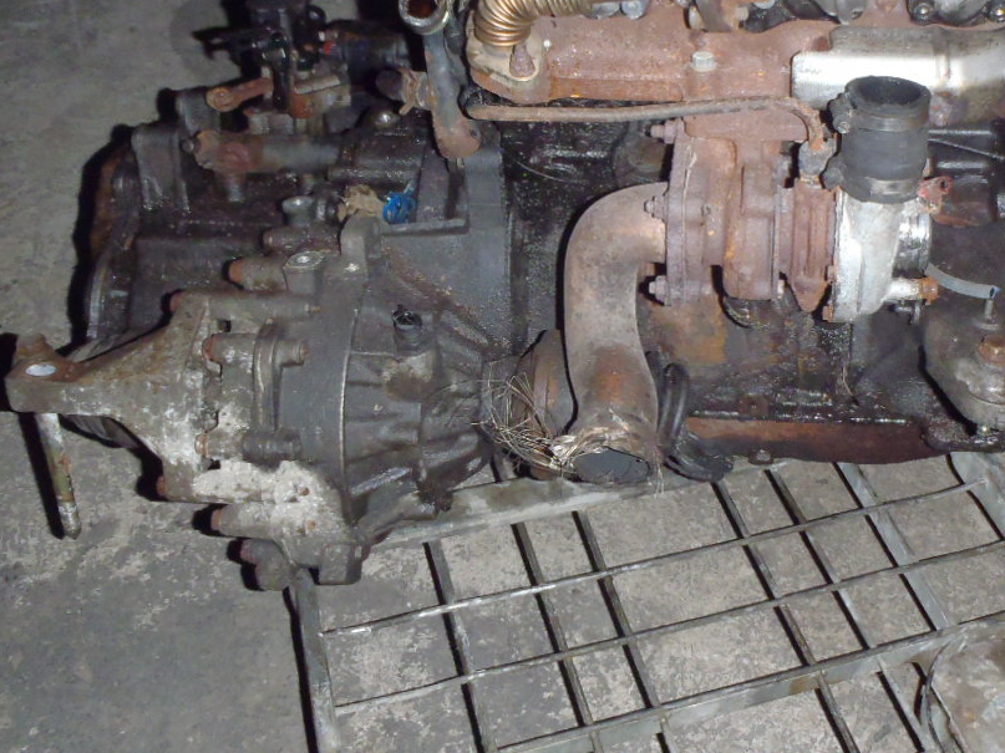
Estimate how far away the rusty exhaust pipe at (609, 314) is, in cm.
80.9
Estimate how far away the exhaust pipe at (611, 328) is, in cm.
80.9
